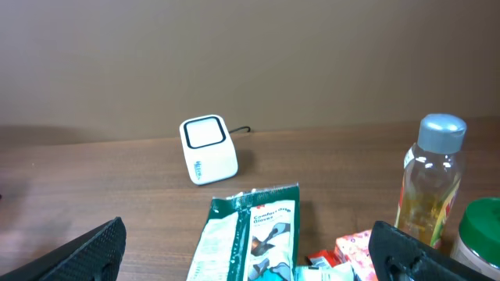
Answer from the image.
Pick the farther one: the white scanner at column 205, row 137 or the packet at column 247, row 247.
white scanner
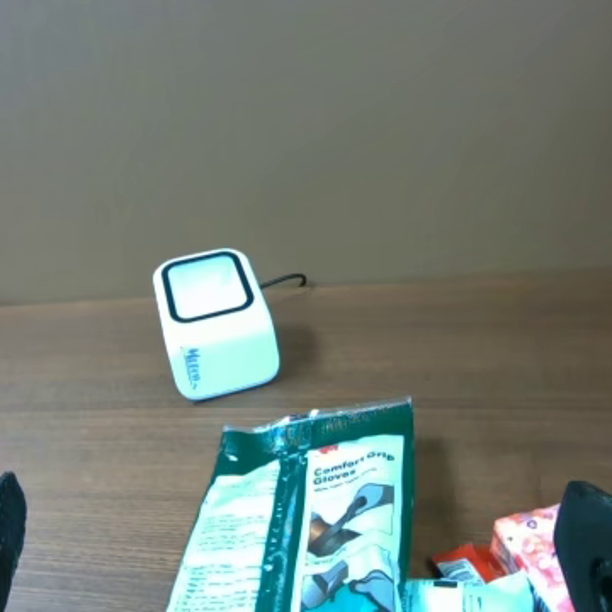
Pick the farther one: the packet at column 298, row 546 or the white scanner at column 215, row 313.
white scanner
